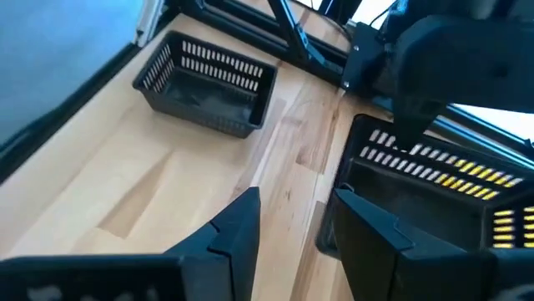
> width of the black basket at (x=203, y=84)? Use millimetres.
110 millimetres.
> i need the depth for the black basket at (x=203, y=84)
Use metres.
0.394 metres.
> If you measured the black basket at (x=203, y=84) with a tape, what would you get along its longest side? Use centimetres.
15.9 centimetres.
